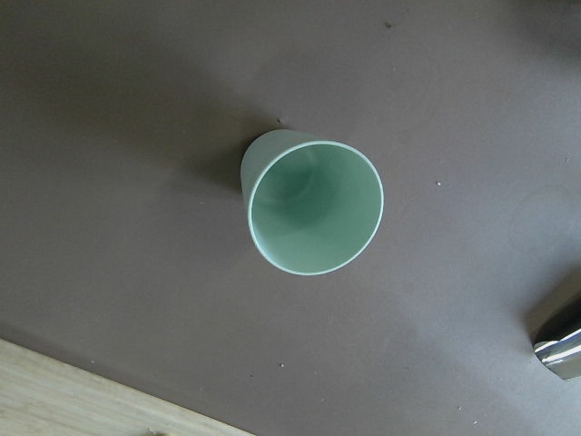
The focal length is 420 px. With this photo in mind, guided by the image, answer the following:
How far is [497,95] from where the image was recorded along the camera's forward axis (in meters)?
0.320

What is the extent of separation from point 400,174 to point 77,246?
0.237 metres

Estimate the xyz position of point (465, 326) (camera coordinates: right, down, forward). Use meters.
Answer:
(0.170, 0.108, 0.412)

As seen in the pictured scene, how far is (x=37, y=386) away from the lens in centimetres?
29.6

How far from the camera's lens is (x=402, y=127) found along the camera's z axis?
1.015 ft

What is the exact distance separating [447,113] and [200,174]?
0.614 ft

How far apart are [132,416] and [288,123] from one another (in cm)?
25.4

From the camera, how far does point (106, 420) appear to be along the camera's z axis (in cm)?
32.2

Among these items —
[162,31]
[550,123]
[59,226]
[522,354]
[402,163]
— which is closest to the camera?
[162,31]

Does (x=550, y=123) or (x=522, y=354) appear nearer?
(x=550, y=123)

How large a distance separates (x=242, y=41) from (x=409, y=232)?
19.9cm

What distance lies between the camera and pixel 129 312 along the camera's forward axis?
1.014 ft

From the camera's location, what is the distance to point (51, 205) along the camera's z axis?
0.871 feet

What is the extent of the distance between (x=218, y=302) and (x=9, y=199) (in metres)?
0.156

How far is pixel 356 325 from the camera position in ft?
1.225

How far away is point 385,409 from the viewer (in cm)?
42.9

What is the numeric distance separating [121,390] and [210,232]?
0.478 feet

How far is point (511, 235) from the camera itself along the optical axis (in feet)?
1.248

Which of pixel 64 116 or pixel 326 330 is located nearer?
pixel 64 116

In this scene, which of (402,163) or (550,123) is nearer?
(402,163)

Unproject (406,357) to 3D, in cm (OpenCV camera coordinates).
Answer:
(11.1, 13.6, 40.7)

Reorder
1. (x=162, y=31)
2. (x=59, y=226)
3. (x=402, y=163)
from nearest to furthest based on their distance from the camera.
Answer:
(x=162, y=31)
(x=59, y=226)
(x=402, y=163)

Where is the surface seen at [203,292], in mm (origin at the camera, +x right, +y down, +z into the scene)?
(-67, 57, 319)
